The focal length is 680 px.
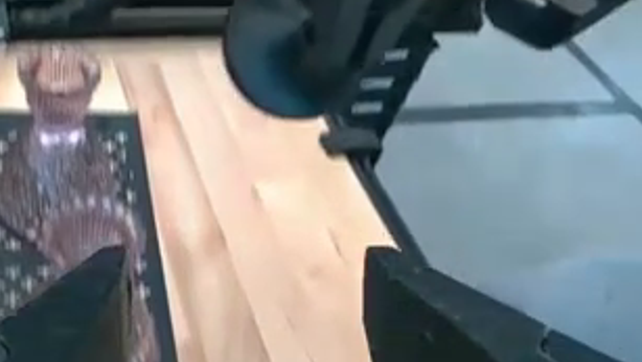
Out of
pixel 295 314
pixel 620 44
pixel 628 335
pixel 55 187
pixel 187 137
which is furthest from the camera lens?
pixel 620 44

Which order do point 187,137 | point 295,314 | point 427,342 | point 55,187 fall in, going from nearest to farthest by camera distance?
point 427,342 → point 55,187 → point 295,314 → point 187,137

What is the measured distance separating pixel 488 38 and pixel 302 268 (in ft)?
7.46

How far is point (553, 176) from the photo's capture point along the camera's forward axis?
2.17 meters

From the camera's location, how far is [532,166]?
2.19 m

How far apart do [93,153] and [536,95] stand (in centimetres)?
230.5

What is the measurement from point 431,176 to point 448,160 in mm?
108

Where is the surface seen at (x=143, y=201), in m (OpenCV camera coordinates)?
(-0.101, 0.012, 0.374)

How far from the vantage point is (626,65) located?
9.197 ft

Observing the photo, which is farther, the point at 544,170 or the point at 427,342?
the point at 544,170

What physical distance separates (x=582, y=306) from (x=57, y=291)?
37.08 inches

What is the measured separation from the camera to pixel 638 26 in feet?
10.13

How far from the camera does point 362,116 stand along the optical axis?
921mm

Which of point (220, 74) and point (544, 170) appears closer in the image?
point (220, 74)

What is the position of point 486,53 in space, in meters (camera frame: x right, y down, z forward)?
(0.573, -0.460, 2.577)

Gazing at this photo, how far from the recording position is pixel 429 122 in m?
2.18

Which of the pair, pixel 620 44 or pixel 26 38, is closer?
pixel 26 38

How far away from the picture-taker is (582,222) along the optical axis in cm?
206.6

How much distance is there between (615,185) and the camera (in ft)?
7.36

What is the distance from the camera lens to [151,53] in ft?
2.29

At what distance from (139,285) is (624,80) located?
8.829 feet

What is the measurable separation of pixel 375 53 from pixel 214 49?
0.54 m

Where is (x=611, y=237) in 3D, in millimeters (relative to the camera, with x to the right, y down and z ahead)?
(784, 155, 2061)
